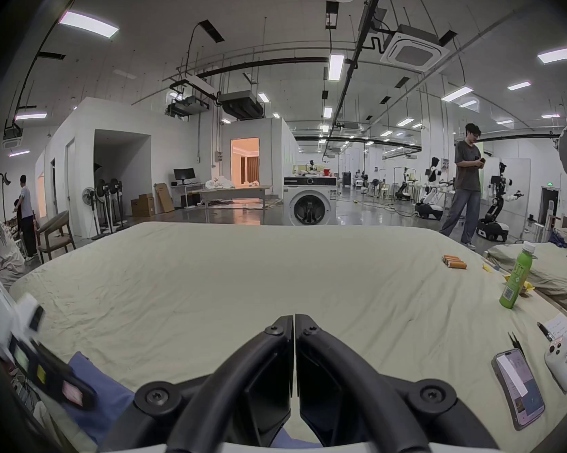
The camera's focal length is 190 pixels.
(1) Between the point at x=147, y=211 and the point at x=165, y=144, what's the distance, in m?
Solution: 2.134 m
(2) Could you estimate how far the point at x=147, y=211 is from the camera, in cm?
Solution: 469.1 cm
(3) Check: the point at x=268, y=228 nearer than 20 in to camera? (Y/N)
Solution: N
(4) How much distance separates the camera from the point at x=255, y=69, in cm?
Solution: 582.1 cm
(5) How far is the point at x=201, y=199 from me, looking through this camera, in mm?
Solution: 6211 mm
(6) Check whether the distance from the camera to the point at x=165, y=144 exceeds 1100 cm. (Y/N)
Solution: N
